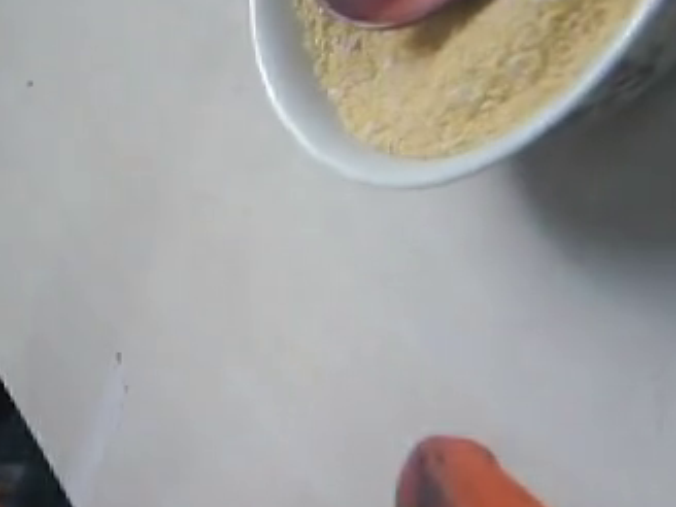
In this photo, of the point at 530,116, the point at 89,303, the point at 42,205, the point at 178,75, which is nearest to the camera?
the point at 530,116

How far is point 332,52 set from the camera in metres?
0.255

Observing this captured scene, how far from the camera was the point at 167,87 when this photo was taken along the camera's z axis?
396 mm

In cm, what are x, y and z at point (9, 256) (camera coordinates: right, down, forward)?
(-16.6, 0.2, 50.1)

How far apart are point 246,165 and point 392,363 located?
99 mm

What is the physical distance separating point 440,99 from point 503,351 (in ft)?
0.244

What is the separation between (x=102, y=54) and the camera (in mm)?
443

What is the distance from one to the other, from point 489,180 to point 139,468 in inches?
7.53

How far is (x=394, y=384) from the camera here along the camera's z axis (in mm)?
287

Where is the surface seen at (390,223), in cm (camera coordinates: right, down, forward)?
(1.5, -0.9, 29.5)

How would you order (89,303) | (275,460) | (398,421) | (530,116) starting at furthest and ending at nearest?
(89,303)
(275,460)
(398,421)
(530,116)

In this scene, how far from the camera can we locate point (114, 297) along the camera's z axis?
413 mm

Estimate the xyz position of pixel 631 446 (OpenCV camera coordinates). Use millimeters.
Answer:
(64, 42, 232)

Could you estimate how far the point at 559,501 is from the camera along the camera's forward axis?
0.799 ft

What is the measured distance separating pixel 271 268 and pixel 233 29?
0.093m

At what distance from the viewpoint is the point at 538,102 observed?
0.641 ft

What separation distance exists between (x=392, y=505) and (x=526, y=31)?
14.1 cm

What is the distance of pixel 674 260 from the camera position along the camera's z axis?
229mm

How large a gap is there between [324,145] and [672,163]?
76mm

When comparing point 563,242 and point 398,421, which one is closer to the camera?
point 563,242

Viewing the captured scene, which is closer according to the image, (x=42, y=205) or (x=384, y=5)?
(x=384, y=5)

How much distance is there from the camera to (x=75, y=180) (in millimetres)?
452
